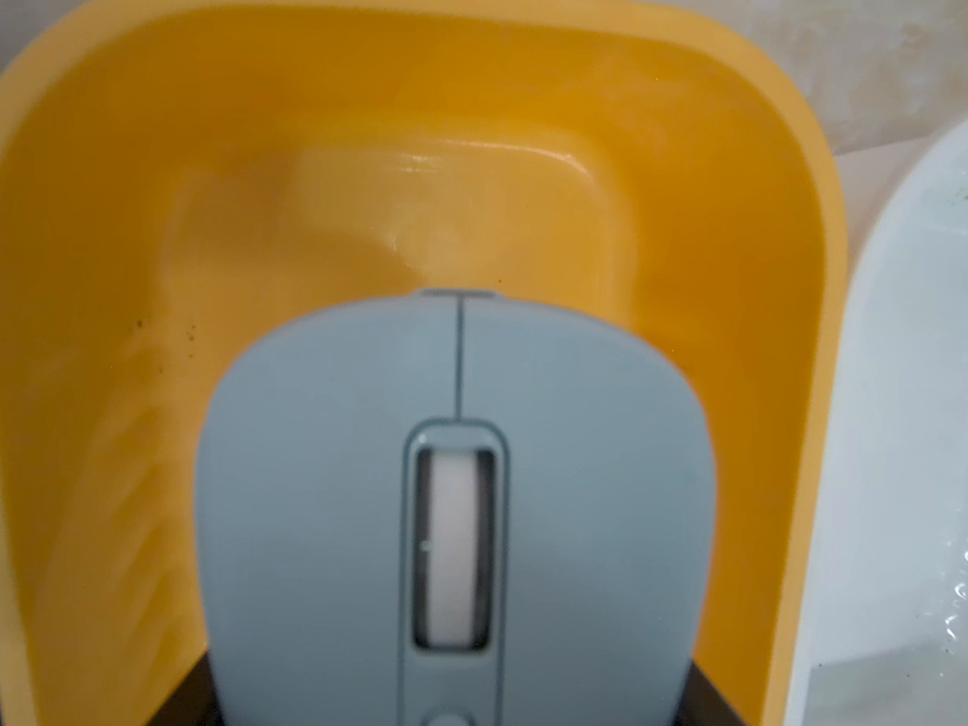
**Do we move right or left to line up with the yellow box at [256, 146]?**
left

**3.2 cm forward along the gripper axis — would that still leave it short of the yellow box at [256, 146]?**
Yes.

**In the wrist cam view, is the yellow box at [256, 146] up or down from where the gripper points, and by how much (cm)? Count up as positive.**
+6.3

